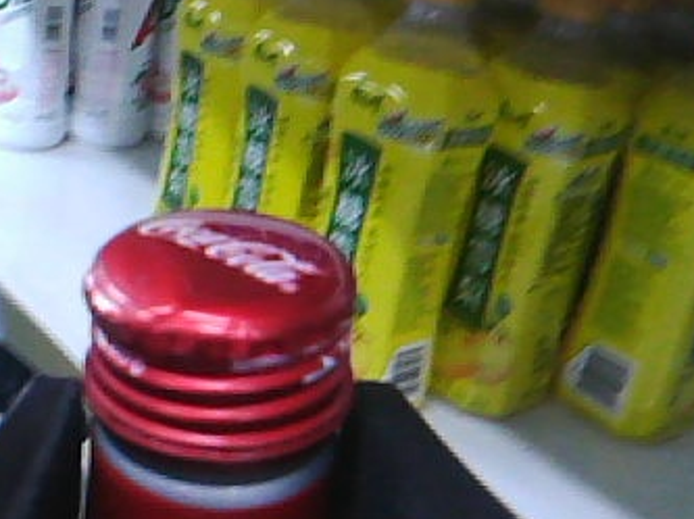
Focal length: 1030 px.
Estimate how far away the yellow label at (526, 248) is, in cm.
48.8
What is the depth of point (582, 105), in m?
0.437
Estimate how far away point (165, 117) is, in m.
0.786
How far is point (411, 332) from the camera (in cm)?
46.4
